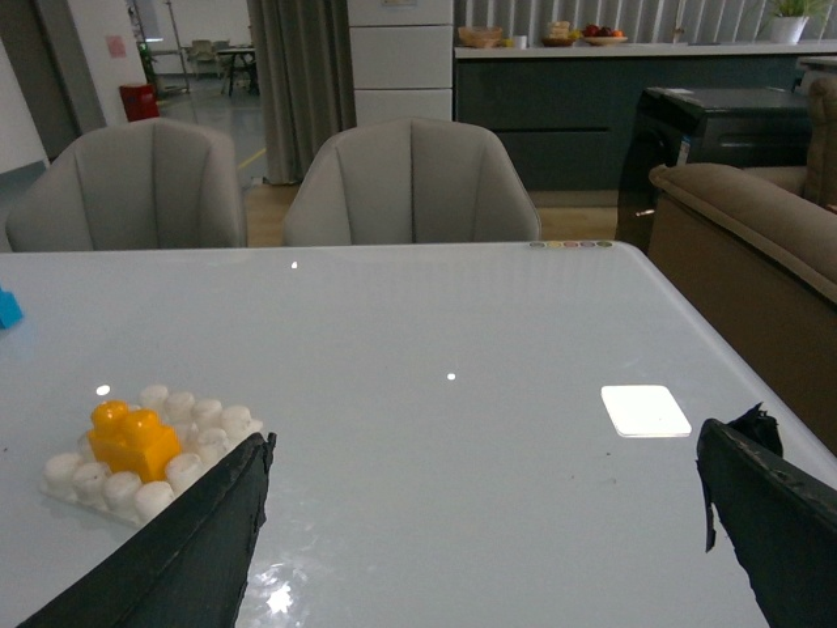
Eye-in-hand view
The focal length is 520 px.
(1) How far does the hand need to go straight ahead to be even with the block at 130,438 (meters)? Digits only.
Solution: 0.220
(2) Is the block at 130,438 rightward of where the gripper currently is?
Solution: No.
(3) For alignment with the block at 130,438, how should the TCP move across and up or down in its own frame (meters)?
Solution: 0.230 to the left and 0.207 down
